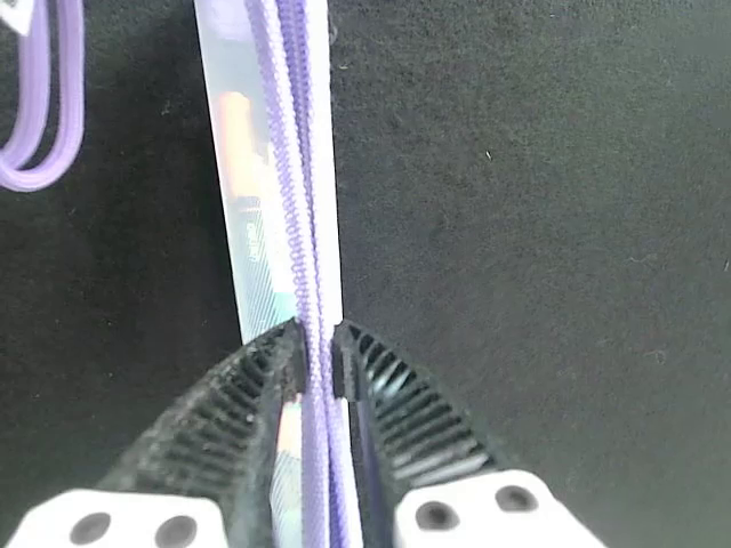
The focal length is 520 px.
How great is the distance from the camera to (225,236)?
0.695 ft

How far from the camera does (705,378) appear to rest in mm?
305

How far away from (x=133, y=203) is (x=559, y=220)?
199 mm

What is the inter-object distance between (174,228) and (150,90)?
0.05 m

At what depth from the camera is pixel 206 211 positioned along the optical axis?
0.684 ft

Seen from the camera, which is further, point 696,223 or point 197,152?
point 696,223

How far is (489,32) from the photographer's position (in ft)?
0.79

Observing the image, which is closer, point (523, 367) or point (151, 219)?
point (151, 219)

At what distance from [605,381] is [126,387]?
24.0 centimetres

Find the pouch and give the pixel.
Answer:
[268, 217]

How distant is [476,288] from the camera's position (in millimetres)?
254

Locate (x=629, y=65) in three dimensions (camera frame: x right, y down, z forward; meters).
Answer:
(0.139, -0.104, 0.267)

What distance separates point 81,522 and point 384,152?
7.40 inches

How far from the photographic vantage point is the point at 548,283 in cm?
26.6

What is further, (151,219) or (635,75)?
(635,75)

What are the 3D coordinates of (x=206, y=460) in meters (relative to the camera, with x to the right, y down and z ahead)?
(-0.027, 0.034, 0.091)

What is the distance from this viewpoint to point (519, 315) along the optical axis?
0.26m

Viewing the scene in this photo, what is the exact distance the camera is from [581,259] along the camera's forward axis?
0.888 feet
